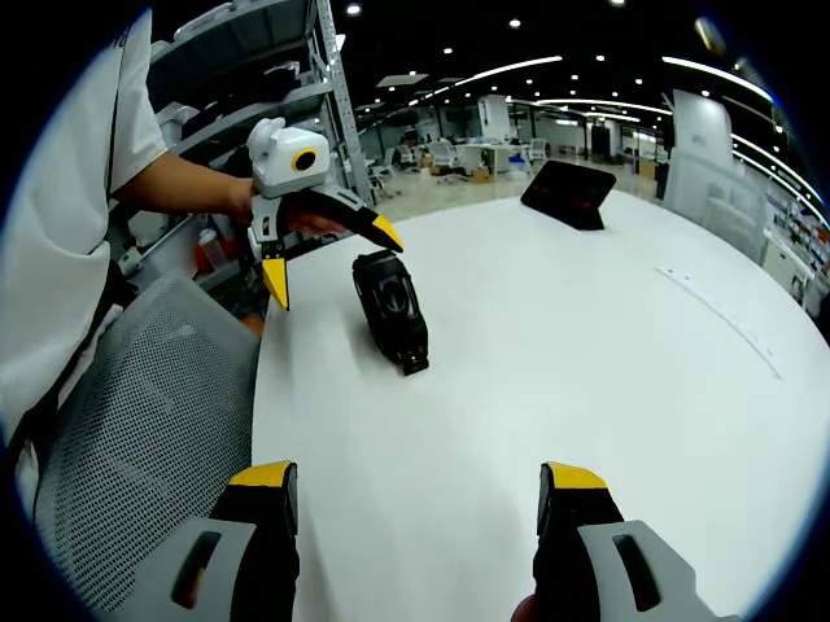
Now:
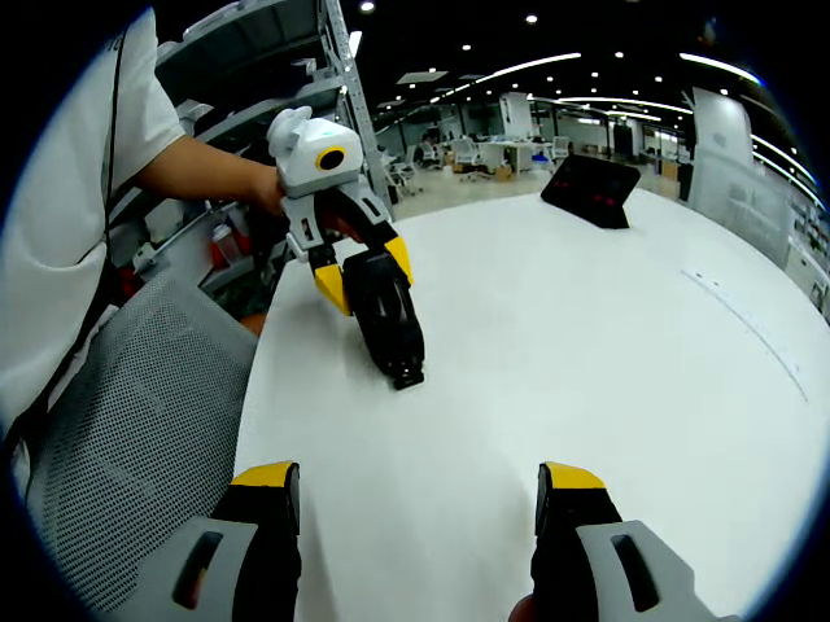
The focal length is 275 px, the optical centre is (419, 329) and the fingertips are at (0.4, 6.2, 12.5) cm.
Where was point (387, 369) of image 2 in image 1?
[395, 358]
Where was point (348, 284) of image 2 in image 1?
[360, 282]
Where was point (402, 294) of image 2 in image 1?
[410, 292]
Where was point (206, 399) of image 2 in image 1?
[214, 397]
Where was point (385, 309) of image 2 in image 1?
[398, 304]
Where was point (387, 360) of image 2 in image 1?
[395, 351]
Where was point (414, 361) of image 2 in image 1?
[420, 350]
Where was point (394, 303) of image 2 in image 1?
[404, 300]
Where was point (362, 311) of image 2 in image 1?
[372, 307]
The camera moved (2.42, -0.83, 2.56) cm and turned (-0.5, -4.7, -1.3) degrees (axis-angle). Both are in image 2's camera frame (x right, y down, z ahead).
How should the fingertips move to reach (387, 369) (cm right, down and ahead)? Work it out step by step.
Same point in image 1: (395, 358)
Lens distortion: small
With the camera's turn undone = (395, 358) rotated by (0.5, 4.7, 1.3) degrees = (417, 355)
Disparity in x = 417 − 387 = 30 px
Pixels from centre = 417 − 419 = -2 px
Depth = (focal length × move right − pixels from centre × move ahead) / disparity = (275 × 2.42 − (-2) × 2.56) / 30 = (665.5 − (-5.12)) / 30 = 670.62 / 30 = 22.4 cm
Right of the camera = (x − centre x) × depth / focal length = (387 − 419) × 22.4 / 275 = -2.6 cm
Down from the camera = (y − centre y) × depth / focal length = (369 − 329) × 22.4 / 275 = 3.3 cm
Offset = (right, down, depth) − fingertips = (-2.6, 3.3, 22.4) − (0.4, 6.2, 12.5) = (-3.0, -2.9, 9.9) cm
Would the fingertips close on that exact spot? no
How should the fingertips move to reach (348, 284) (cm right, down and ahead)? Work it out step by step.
Same point in image 1: (360, 282)
Lens distortion: small
With the camera's turn undone = (360, 282) rotated by (0.5, 4.7, 1.3) degrees = (384, 279)
Disparity in x = 384 − 348 = 36 px
Pixels from centre = 384 − 419 = -35 px
Depth = (focal length × move right − pixels from centre × move ahead) / disparity = (275 × 2.42 − (-35) × 2.56) / 36 = (665.5 − (-89.6)) / 36 = 755.1 / 36 = 21.0 cm
Right of the camera ≈ -5.6 cm
Down from the camera ≈ -3.6 cm
Offset = (right, down, depth) − fingertips = (-5.6, -3.6, 21.0) − (0.4, 6.2, 12.5) = (-6.0, -9.8, 8.5) cm
Would the fingertips close on that exact spot? no
